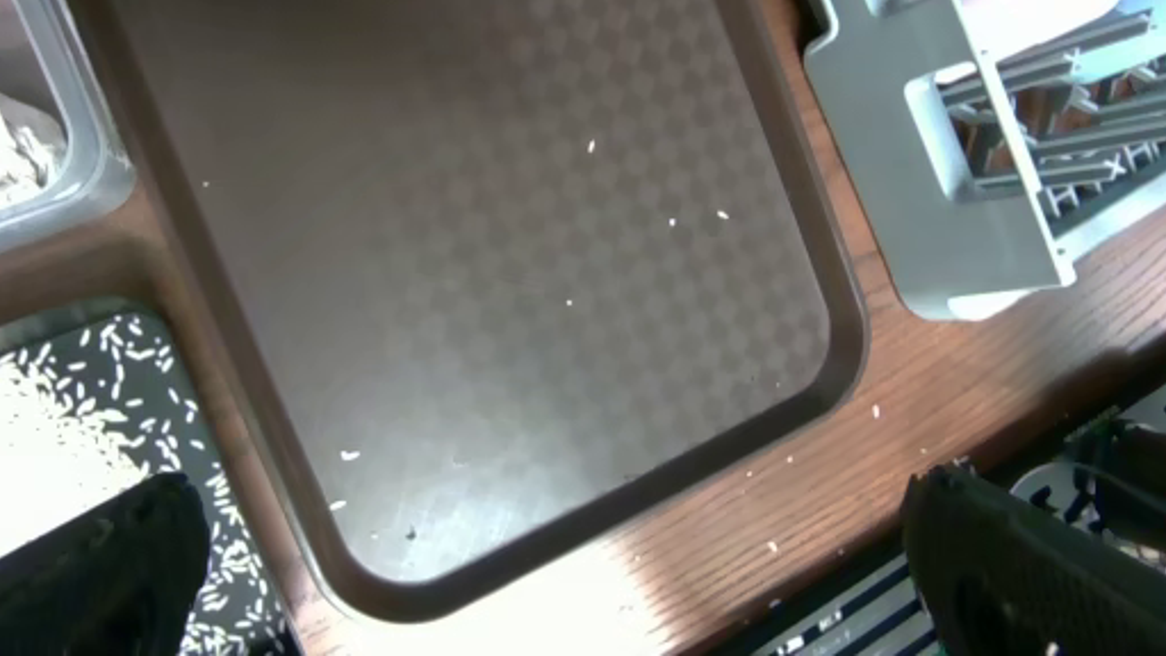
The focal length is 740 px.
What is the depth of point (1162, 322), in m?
0.470
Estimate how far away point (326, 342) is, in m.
0.330
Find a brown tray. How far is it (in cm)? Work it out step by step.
Position in the image: (424, 37)
Edge pixels: (183, 242), (758, 17)
Span in pixels = sqrt((758 - 183)^2 + (242 - 17)^2) = 617 px
Actual span ≈ 29.9 cm
Depth = focal length * actual span / span in pixels = 740 * 29.9 / 617 = 35.9 cm
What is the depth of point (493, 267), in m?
0.352
